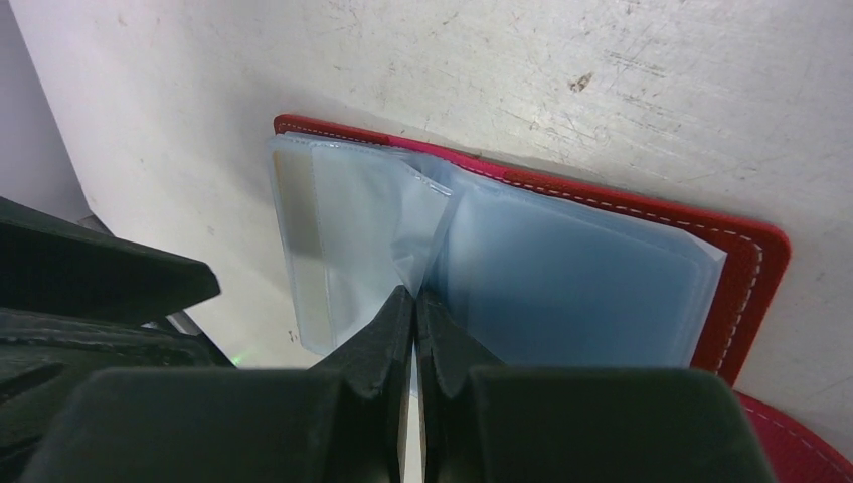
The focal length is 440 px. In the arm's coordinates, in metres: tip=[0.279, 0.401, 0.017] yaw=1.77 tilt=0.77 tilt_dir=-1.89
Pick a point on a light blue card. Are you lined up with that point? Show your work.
Light blue card: pixel (573, 281)
Going straight down, the gripper lands at: (427, 285)
Offset right in the picture ≈ 0.052 m
Offset up in the picture ≈ 0.030 m
Picture right, in the arm's axes = (cos(yaw), sin(yaw)) = (cos(1.77), sin(1.77)) = (-0.198, 0.980)
Picture up, in the arm's axes = (-sin(yaw), cos(yaw)) = (-0.980, -0.198)
Move = offset right · picture right + offset up · picture up = 0.052 · (-0.198, 0.980) + 0.030 · (-0.980, -0.198) = (-0.040, 0.045) m
Target = tip + move = (0.279, 0.401) + (-0.040, 0.045) = (0.239, 0.446) m
Distance to move = √((-0.040)² + 0.045²) = 0.060 m
Lined up (within 0.02 m)? 0.060 ≥ 0.02, so no
